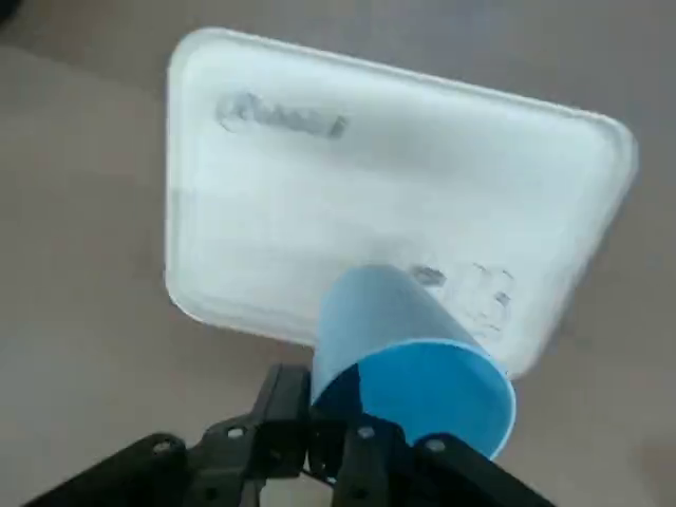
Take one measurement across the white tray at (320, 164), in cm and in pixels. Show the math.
Physical size ≈ 31.8 cm
Opposite edges: (168, 165), (588, 260)
Size in the image = sqrt((588 - 168)^2 + (260 - 165)^2) = 431 px
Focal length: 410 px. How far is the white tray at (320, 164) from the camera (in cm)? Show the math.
Depth = focal length * physical size / size in the image = 410 * 31.8 / 431 = 30.3 cm
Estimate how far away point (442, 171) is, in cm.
28.5
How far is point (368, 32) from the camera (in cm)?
25.3
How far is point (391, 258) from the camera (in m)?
0.32
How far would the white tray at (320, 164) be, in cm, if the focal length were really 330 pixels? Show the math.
Depth = focal length * physical size / size in the image = 330 * 31.8 / 431 = 24.3 cm
